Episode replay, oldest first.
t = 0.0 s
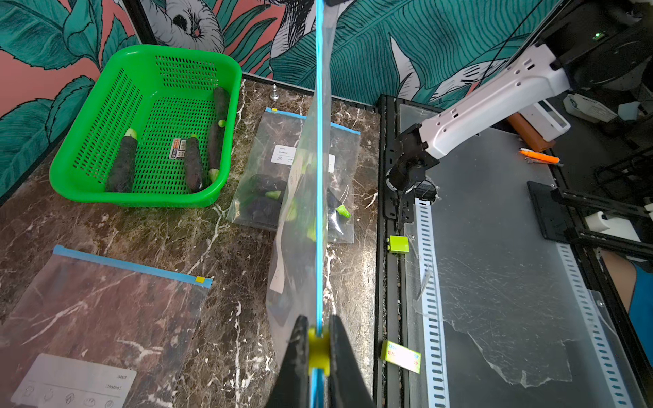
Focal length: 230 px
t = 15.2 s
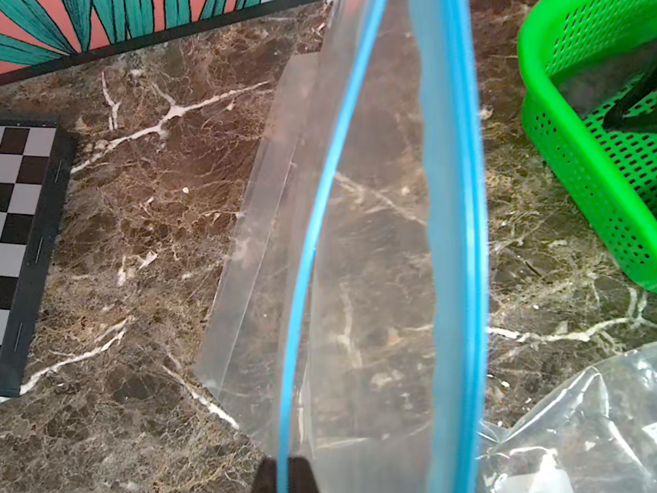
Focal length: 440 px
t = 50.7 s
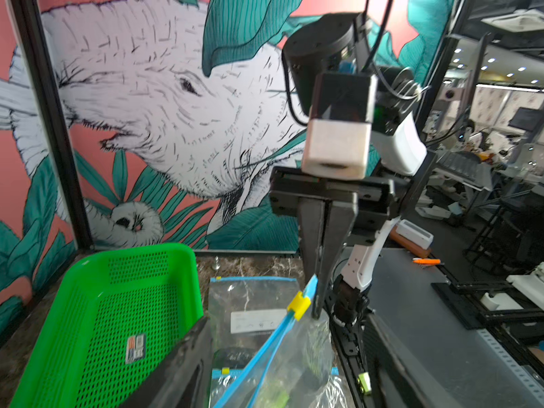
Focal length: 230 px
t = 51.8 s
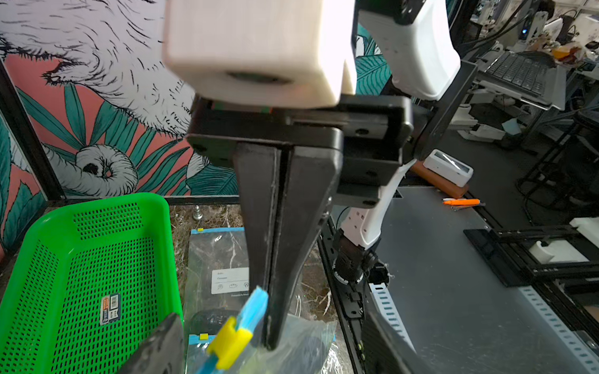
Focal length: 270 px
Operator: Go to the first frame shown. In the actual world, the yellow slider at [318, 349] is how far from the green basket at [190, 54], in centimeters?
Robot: 65.6 centimetres
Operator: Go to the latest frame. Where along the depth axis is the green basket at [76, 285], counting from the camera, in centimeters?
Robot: 51.6 centimetres
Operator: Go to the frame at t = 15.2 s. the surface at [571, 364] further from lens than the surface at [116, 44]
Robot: no
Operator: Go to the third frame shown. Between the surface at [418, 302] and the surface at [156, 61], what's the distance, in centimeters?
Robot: 100.3 centimetres
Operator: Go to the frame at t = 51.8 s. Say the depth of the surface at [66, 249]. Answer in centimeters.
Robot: 55.0 centimetres
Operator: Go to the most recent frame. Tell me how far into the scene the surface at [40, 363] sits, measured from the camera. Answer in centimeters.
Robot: 41.2 centimetres
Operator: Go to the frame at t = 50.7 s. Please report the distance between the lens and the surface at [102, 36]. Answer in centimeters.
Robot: 55.3 centimetres
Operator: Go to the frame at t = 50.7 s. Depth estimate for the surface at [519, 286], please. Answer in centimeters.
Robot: 79.2 centimetres
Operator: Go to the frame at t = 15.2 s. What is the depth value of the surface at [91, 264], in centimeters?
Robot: 40.3 centimetres
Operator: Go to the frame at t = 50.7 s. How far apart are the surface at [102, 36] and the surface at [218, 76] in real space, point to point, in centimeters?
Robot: 26.6 centimetres
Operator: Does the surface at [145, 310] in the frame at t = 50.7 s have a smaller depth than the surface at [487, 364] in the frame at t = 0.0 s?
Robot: no
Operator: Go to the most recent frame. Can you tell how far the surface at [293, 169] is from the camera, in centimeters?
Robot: 10.1 centimetres
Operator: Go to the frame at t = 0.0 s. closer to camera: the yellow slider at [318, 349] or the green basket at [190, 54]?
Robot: the yellow slider
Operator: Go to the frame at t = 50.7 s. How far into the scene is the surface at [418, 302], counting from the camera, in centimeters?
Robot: 72.3 centimetres
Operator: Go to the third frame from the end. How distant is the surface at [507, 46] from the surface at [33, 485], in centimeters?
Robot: 58.1 centimetres
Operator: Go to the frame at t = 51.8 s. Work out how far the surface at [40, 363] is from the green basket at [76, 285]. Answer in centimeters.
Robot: 13.8 centimetres
